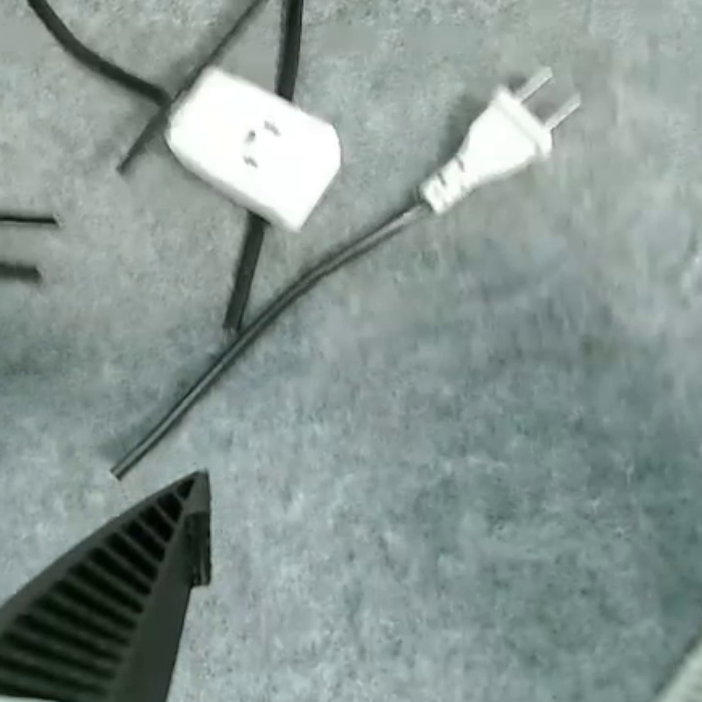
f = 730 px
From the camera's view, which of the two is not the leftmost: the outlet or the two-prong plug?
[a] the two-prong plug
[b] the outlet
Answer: [a]
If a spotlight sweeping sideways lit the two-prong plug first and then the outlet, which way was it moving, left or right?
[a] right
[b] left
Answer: [b]
